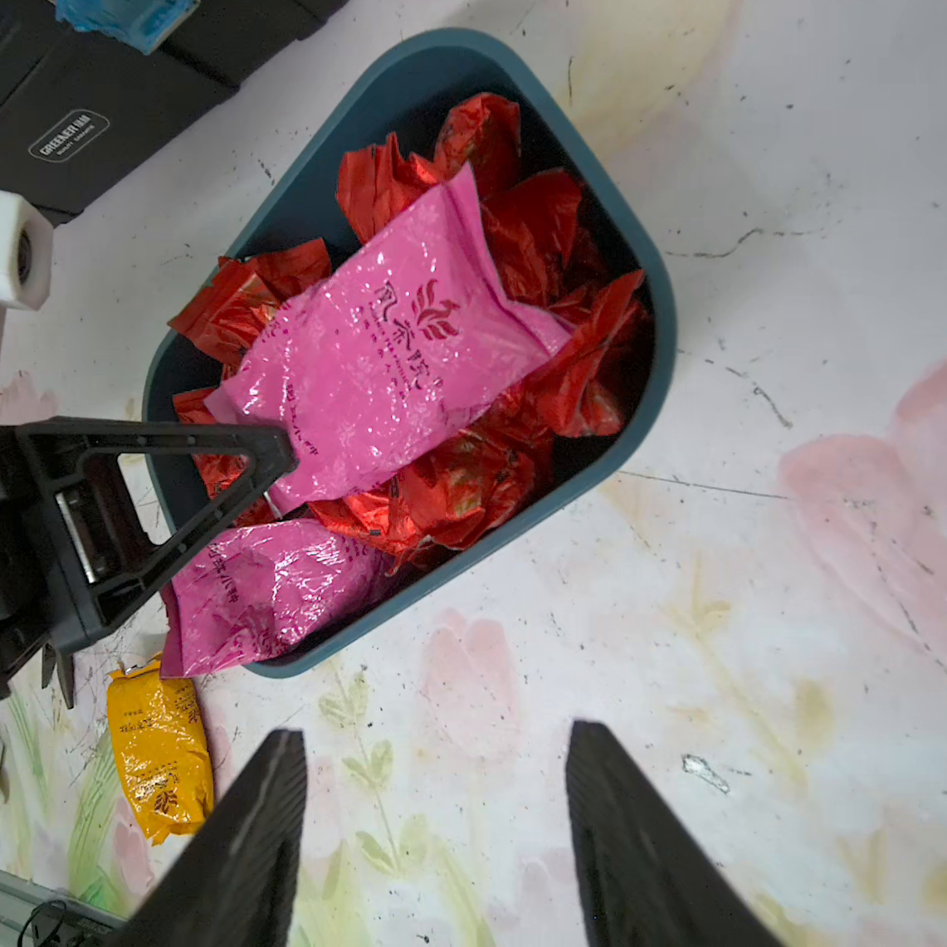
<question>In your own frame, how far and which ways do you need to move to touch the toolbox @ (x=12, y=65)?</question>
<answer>20.4 cm left, 11.8 cm up, 25.1 cm forward.</answer>
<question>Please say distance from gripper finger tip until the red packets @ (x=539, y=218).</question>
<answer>16.2 cm.</answer>
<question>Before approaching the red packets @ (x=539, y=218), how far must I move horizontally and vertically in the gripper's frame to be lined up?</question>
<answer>3.7 cm right, 6.5 cm up.</answer>
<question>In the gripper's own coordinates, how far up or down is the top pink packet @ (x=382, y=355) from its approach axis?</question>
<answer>3.3 cm up.</answer>
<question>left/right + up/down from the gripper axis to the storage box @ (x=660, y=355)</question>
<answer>6.4 cm right, 3.6 cm up.</answer>
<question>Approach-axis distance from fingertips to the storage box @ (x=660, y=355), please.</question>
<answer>9.0 cm.</answer>
